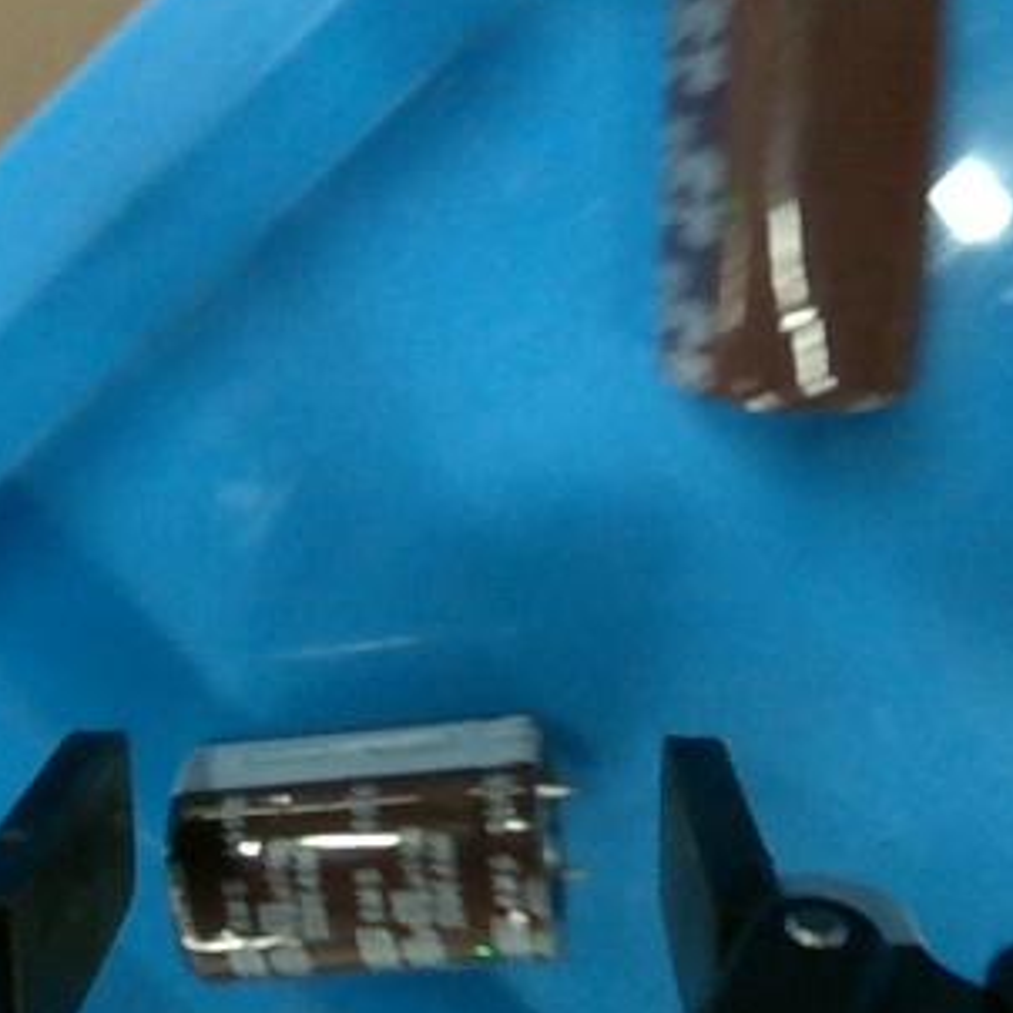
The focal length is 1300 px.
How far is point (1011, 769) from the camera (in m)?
0.171
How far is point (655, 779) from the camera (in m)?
0.175
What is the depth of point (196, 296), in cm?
16.3
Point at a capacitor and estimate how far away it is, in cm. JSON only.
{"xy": [377, 850], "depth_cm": 15.2}
